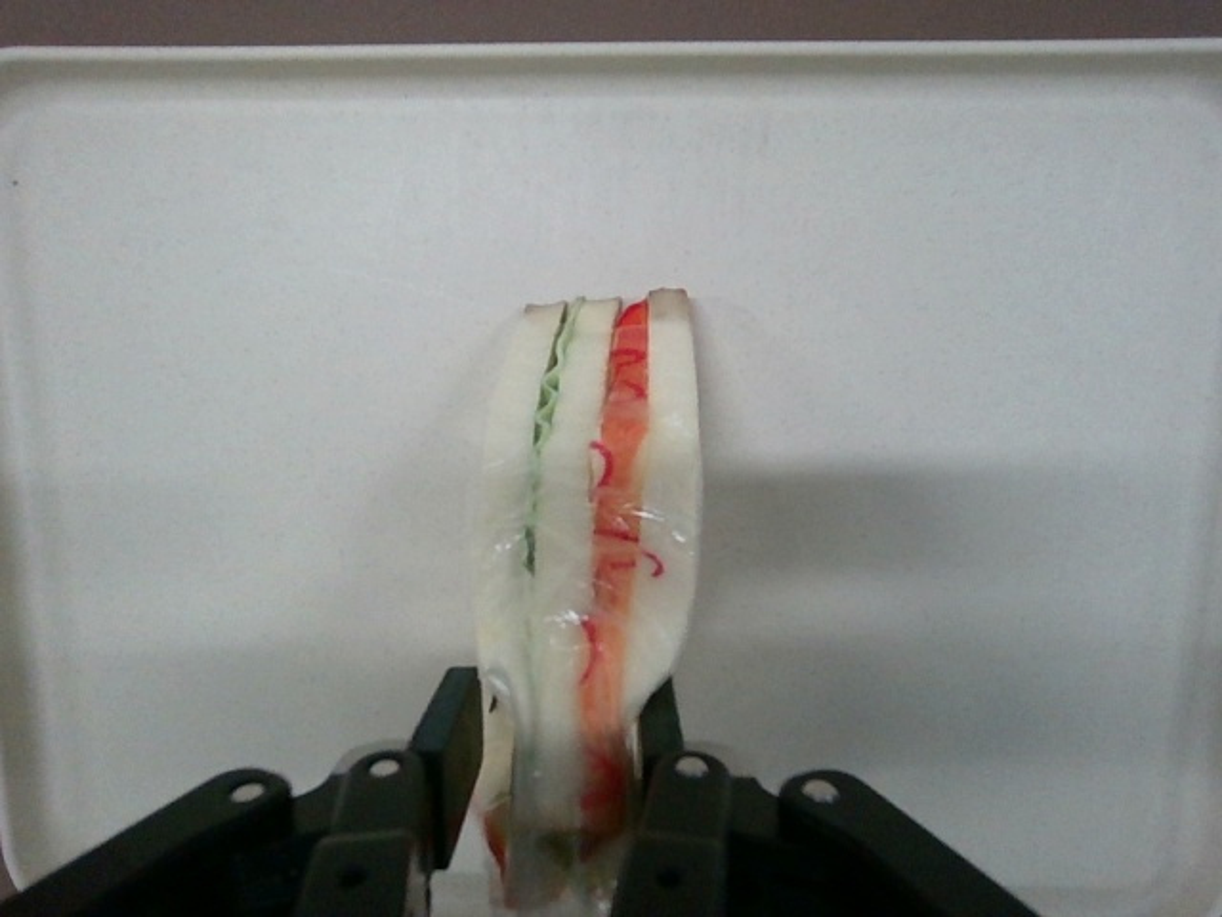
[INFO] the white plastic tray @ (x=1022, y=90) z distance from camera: 20.0 cm
